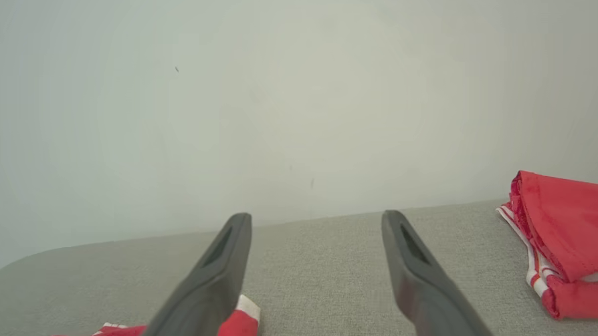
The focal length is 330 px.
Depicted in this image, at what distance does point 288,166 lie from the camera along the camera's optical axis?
62.8 cm

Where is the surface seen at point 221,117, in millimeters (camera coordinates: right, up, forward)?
(-139, 89, 627)

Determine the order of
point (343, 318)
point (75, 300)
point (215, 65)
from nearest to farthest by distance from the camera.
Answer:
point (343, 318) → point (75, 300) → point (215, 65)

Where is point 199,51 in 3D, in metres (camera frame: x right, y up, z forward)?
(-0.165, 0.193, 0.602)

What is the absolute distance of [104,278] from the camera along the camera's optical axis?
41.5cm

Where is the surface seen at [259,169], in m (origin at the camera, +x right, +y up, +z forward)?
(-0.073, -0.004, 0.641)

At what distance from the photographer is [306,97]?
0.58m

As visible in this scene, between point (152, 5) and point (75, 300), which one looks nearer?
point (75, 300)

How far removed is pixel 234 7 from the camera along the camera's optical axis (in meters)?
0.57

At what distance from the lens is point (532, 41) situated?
18.86 inches

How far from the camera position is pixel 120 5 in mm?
610

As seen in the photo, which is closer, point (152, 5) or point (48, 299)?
point (48, 299)

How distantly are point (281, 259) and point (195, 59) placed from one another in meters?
0.40

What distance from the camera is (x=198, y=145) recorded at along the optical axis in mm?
654

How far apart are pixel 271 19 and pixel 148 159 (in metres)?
0.36

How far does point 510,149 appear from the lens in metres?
0.53

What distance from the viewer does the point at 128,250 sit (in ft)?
1.59

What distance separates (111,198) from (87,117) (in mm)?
167

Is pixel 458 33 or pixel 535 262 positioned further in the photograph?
pixel 458 33

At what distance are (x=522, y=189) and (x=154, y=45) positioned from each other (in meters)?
0.60

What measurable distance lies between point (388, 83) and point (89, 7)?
523 mm

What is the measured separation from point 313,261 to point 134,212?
52.7cm

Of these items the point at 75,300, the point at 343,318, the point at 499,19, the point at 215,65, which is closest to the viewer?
the point at 343,318
